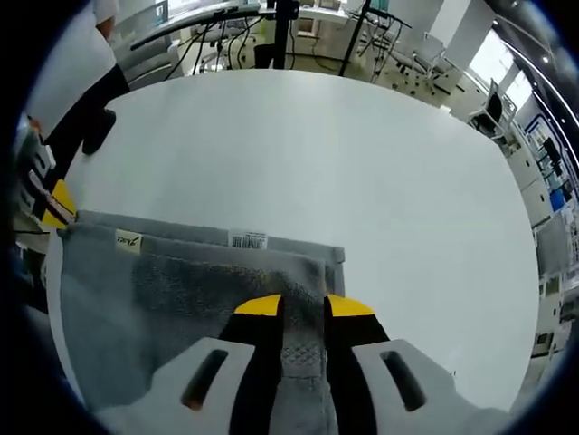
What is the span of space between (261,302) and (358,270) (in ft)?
0.293

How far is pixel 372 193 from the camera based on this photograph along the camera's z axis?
183mm

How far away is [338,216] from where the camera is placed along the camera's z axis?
0.551 ft

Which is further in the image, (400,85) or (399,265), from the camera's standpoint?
(400,85)

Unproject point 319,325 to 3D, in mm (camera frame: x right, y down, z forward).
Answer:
(17, 87, 126)

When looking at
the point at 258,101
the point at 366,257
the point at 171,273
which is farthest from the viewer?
the point at 258,101

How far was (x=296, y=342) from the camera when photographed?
12.0 cm

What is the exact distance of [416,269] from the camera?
0.512 feet

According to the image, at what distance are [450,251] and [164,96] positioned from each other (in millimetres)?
472

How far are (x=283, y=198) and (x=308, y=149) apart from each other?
0.208 ft

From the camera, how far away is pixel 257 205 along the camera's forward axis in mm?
161

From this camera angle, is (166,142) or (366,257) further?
(166,142)

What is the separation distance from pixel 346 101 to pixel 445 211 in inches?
8.17

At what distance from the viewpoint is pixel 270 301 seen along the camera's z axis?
100 mm

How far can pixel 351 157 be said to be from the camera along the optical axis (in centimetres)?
19.8

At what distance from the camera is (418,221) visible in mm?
178

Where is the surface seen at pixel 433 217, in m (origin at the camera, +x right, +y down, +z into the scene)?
(0.160, 0.008, 0.183)

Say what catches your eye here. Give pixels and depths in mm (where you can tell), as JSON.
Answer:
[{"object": "barcode tag", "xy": [247, 239], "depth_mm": 148}, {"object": "small printed label", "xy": [128, 240]}]
